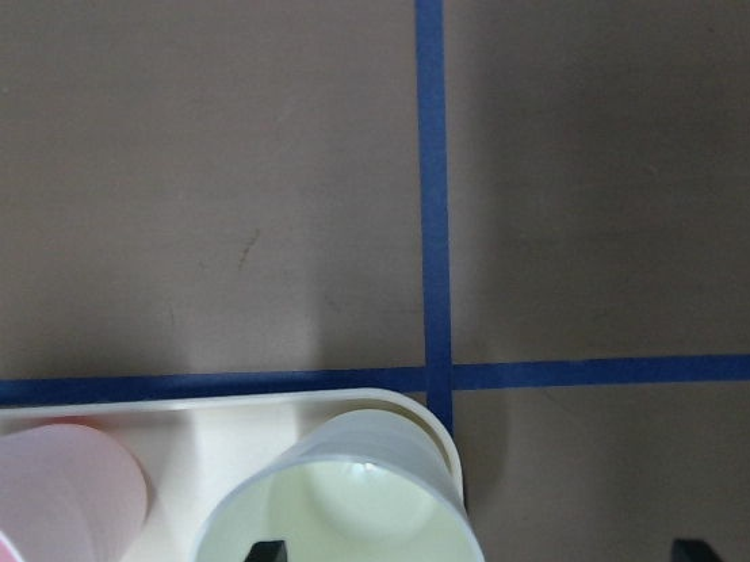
the pale green IKEA cup at [340, 543] depth (from camera) ... 24.3 cm.
sideways move to the pale green IKEA cup at [340, 543] ... Left 5.0 cm.
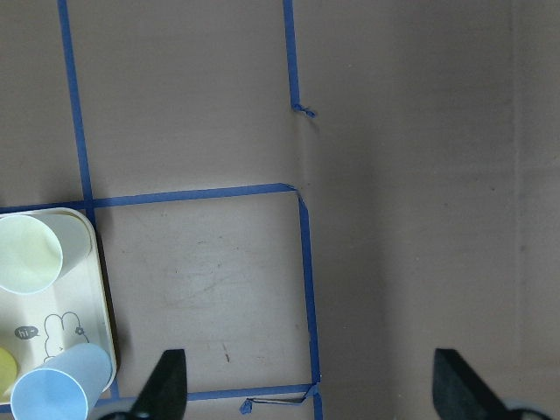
the pale green cup at [26, 254] depth (from camera) ... 46.1 cm.
sideways move to the blue cup at [57, 394] ... Left 26.5 cm.
